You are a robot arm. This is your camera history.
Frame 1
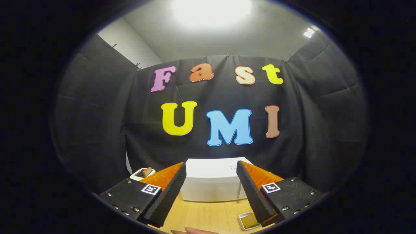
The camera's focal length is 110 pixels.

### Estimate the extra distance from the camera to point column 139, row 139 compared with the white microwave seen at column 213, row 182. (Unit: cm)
Roughly 39.2 centimeters

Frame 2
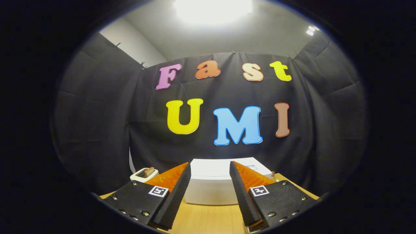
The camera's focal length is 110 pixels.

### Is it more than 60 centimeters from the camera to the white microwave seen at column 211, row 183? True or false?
False

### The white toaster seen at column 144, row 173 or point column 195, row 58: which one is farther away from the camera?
Point column 195, row 58

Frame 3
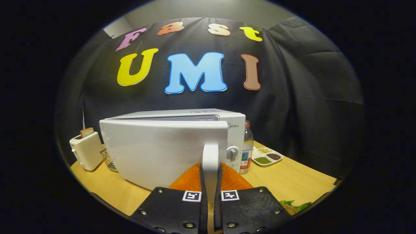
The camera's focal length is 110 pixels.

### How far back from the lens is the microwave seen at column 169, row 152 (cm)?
Roughly 13.5 centimeters

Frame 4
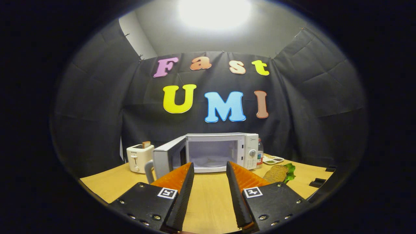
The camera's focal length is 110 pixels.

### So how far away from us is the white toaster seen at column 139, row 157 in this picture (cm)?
Roughly 43.4 centimeters

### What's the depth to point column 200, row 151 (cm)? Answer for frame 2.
Roughly 74.9 centimeters

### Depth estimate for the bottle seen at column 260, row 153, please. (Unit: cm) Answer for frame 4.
Roughly 54.0 centimeters

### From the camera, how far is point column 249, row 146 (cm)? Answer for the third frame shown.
Roughly 30.5 centimeters

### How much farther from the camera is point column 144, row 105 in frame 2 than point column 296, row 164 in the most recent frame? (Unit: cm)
40.5 centimeters

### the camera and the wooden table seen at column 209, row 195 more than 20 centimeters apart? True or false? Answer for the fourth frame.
True

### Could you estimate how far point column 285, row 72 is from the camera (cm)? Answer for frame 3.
Roughly 58.2 centimeters

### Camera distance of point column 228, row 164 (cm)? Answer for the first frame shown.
Roughly 58.9 centimeters

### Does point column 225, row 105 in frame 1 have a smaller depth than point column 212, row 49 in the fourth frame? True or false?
True

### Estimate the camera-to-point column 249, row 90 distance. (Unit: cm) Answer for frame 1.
Roughly 83.3 centimeters

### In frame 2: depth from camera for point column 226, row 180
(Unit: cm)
Roughly 38.0 centimeters

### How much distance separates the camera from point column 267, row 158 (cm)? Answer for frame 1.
Roughly 75.3 centimeters

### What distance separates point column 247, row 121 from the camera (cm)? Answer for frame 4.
Roughly 89.2 centimeters

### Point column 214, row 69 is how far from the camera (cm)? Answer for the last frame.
Roughly 99.1 centimeters

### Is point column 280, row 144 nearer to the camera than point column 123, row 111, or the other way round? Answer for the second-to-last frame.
Point column 123, row 111

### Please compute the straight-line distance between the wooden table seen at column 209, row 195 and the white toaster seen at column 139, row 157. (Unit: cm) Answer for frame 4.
Roughly 40.4 centimeters

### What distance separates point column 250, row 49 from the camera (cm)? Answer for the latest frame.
Roughly 196.4 centimeters

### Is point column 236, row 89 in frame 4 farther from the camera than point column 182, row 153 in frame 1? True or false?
True

